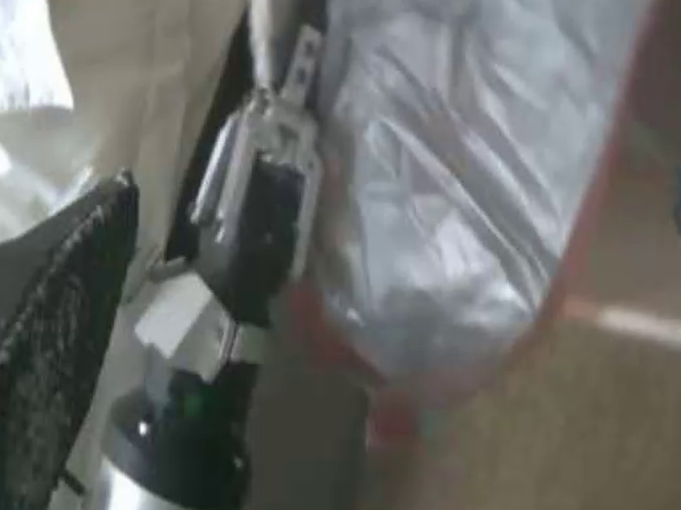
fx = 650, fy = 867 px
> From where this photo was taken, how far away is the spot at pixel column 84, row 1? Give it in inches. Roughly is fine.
14 in
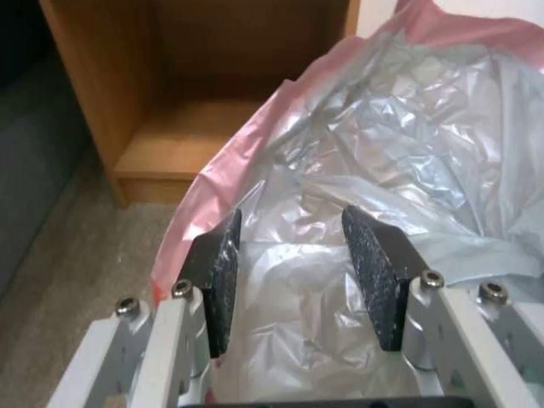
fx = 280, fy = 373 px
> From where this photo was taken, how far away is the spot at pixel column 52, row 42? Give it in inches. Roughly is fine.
19 in
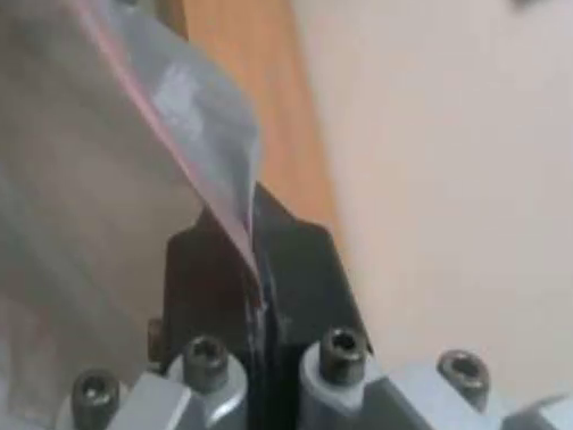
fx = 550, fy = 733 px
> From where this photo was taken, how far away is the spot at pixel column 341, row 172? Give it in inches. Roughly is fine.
26 in
